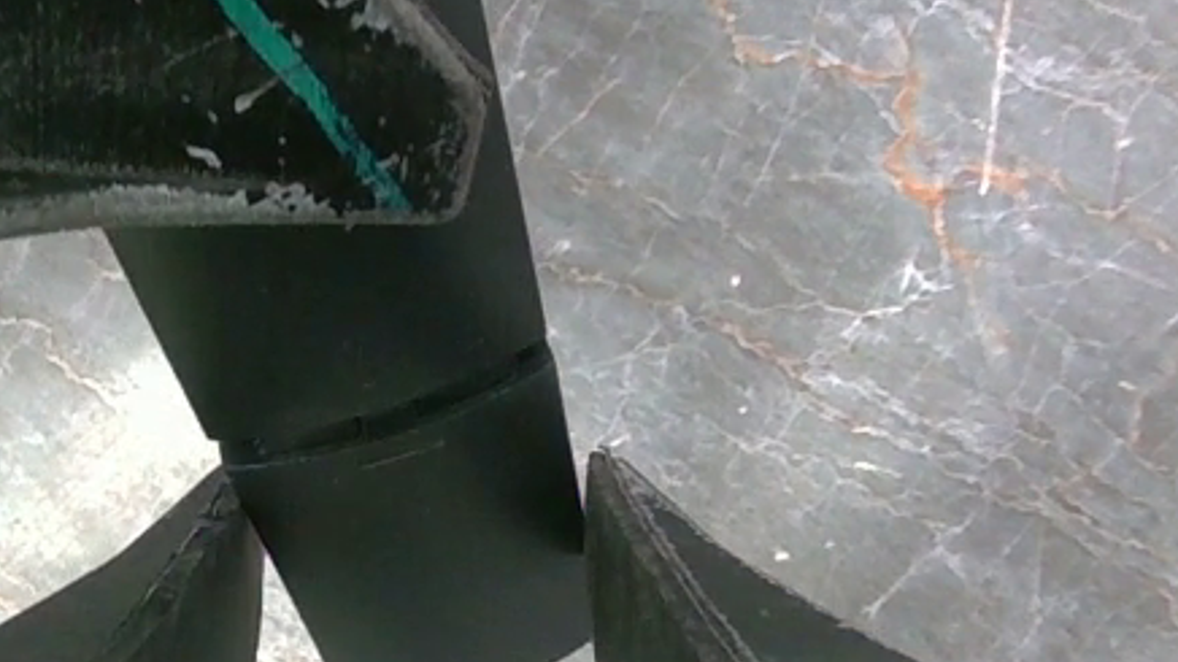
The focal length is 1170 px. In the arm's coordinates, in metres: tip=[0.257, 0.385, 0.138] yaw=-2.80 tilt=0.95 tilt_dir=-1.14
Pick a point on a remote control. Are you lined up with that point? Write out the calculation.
Remote control: at (376, 320)
Going straight down, the gripper lands at: (423, 483)
Offset right in the image ≈ 0.000 m
Offset up in the image ≈ 0.018 m
Image right, in the arm's axes = (cos(yaw), sin(yaw)) = (cos(-2.80), sin(-2.80)) = (-0.942, -0.335)
Image up, in the arm's axes = (-sin(yaw), cos(yaw)) = (0.335, -0.942)
Move = offset right * image right + offset up * image up = 0.000 * (-0.942, -0.335) + 0.018 * (0.335, -0.942) = (0.006, -0.017) m
Target = tip + move = (0.257, 0.385) + (0.006, -0.017) = (0.263, 0.368) m
Length of the move = sqrt(0.006^2 + (-0.017)^2) = 0.018 m
Lined up (within 0.02 m)? 0.018 < 0.02, so yes
